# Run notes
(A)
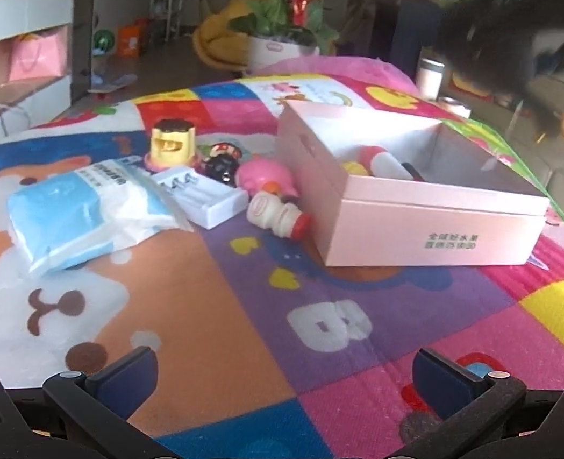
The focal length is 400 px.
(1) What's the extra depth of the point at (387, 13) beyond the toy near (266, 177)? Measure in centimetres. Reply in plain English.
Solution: The depth of the point at (387, 13) exceeds that of the toy near (266, 177) by 184.8 cm.
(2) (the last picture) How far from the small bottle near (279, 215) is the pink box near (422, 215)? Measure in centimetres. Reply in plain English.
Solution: Going straight from the pink box near (422, 215) to the small bottle near (279, 215) covers 9.7 cm.
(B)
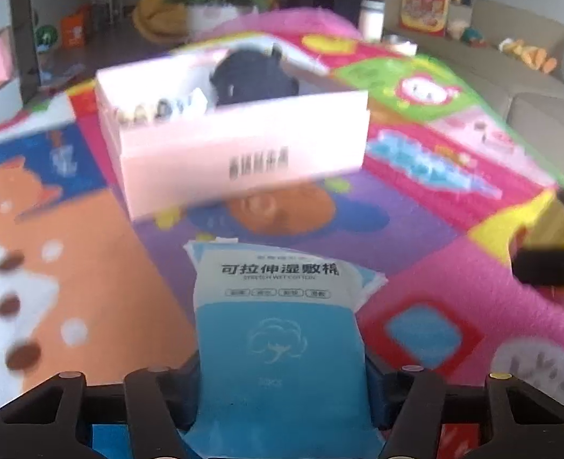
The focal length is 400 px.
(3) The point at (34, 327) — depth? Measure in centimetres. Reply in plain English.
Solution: In camera coordinates, the point at (34, 327) has a depth of 18.3 cm.
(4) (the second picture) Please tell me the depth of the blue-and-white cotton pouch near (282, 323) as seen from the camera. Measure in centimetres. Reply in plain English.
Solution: The blue-and-white cotton pouch near (282, 323) lies at roughly 11.6 cm from the camera.
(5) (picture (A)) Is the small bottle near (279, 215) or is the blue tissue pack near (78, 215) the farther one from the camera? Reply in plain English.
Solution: For the small bottle near (279, 215) versus the blue tissue pack near (78, 215), the deeper object is the small bottle.
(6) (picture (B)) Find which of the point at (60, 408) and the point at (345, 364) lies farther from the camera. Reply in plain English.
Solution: From the camera's viewpoint, the farther of the point at (60, 408) and the point at (345, 364) is the point at (345, 364).
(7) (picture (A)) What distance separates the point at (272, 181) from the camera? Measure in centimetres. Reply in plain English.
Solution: The z-distance from the camera to the point at (272, 181) is 30.7 cm.
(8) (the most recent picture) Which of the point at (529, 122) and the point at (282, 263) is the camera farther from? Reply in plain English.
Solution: When the point at (529, 122) and the point at (282, 263) are compared by camera distance, the farther is the point at (529, 122).
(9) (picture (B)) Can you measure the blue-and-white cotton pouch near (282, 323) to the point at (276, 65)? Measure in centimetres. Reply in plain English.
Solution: The point at (276, 65) lies at a distance from the blue-and-white cotton pouch near (282, 323) of about 29.5 cm.
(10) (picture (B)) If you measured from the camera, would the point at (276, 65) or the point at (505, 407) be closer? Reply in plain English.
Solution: Of the point at (276, 65) and the point at (505, 407), the camera is closer to the point at (505, 407).
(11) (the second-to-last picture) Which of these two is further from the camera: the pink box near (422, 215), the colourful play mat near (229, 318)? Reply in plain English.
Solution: Of the pink box near (422, 215) and the colourful play mat near (229, 318), the one sitting further away is the pink box.
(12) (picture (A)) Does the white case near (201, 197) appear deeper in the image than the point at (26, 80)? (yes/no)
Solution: No.
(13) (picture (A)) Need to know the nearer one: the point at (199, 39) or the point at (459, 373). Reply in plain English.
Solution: The nearer to the camera, of the point at (199, 39) and the point at (459, 373), is the point at (459, 373).
